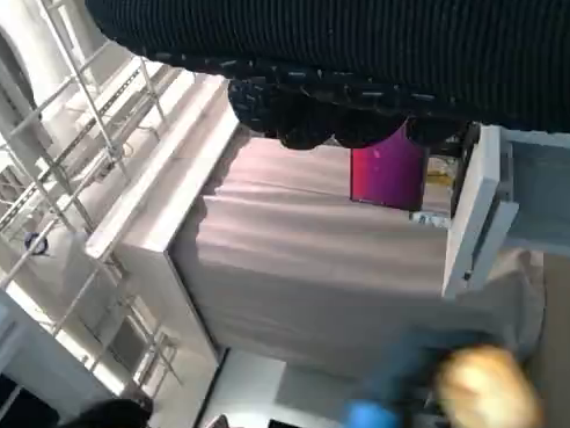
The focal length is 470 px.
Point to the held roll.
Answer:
(491, 391)

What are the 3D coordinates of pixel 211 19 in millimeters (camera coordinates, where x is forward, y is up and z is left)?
(69, 29, 11)

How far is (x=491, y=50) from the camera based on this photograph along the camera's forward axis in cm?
6.0

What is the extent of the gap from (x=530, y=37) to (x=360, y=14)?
22 mm

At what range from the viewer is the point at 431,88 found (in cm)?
6.5

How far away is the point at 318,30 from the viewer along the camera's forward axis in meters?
0.07

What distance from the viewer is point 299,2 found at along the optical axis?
6.4 cm

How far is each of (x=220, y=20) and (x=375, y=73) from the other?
24mm

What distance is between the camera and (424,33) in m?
0.06

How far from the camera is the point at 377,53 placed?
65 mm

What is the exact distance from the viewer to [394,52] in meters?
0.06

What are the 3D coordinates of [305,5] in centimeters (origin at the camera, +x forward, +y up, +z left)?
(6.4, 2.9, -0.3)

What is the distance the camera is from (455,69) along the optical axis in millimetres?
62
